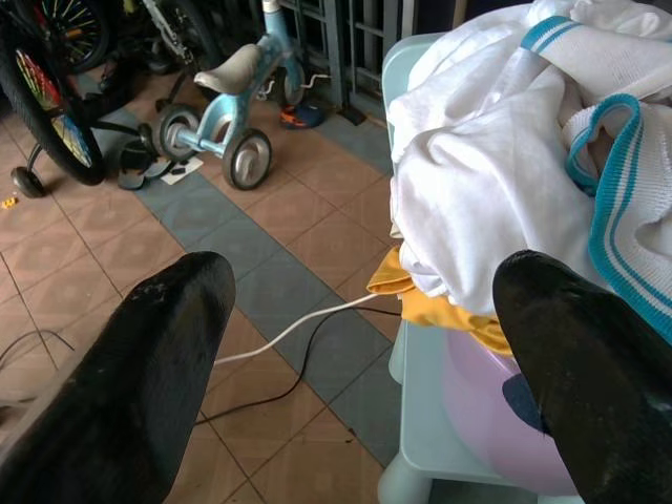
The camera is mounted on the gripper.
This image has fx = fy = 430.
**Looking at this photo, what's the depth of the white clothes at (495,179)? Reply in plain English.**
17.8 cm.

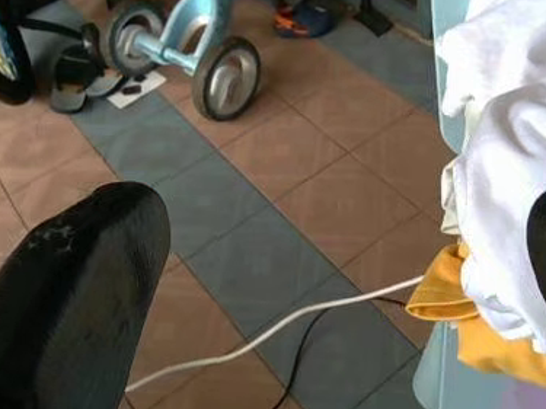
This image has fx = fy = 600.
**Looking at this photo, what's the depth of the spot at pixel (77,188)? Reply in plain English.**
111.6 cm.

